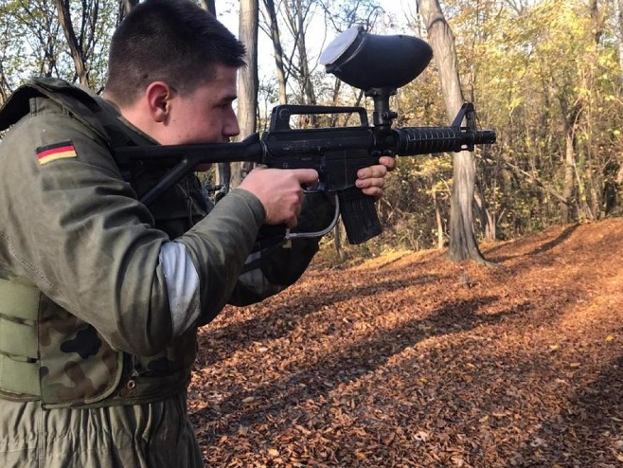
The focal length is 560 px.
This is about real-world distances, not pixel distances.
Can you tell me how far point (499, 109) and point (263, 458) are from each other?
60.1 ft

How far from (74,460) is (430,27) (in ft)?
43.3

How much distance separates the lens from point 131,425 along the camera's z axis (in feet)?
4.73

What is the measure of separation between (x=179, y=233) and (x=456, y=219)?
481 inches

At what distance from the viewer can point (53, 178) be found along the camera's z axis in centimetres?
118

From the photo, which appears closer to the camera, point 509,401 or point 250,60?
point 509,401

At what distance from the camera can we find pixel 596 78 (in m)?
17.4

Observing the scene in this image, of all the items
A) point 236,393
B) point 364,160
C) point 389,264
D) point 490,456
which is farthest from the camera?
point 389,264

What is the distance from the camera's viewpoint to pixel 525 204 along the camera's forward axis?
22434 mm

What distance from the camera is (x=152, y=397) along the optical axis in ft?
4.86

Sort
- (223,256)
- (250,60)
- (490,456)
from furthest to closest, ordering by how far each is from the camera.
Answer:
(250,60) > (490,456) > (223,256)

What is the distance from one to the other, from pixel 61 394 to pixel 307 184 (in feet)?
2.97

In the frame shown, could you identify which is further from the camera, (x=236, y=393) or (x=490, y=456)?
(x=236, y=393)

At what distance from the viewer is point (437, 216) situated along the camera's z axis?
72.6 feet

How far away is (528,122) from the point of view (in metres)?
20.5

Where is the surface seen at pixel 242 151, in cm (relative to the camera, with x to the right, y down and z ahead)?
(-23, -28, 187)

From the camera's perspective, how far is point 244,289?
80.8 inches

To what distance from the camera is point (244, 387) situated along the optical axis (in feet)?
18.2

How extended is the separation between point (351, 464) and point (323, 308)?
4462mm

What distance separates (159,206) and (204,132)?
26cm

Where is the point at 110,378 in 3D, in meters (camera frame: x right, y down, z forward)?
(-0.51, 0.37, 1.40)

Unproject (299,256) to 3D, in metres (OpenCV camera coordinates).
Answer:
(-0.05, 0.09, 2.14)

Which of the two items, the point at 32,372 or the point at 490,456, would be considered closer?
the point at 32,372
